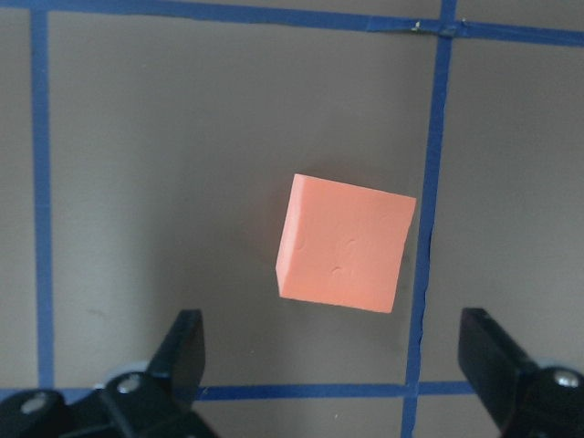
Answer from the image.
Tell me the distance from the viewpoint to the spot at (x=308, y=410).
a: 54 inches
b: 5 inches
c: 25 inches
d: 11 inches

d: 11 inches

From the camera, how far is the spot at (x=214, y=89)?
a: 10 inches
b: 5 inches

a: 10 inches

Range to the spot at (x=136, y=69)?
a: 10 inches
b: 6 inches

a: 10 inches

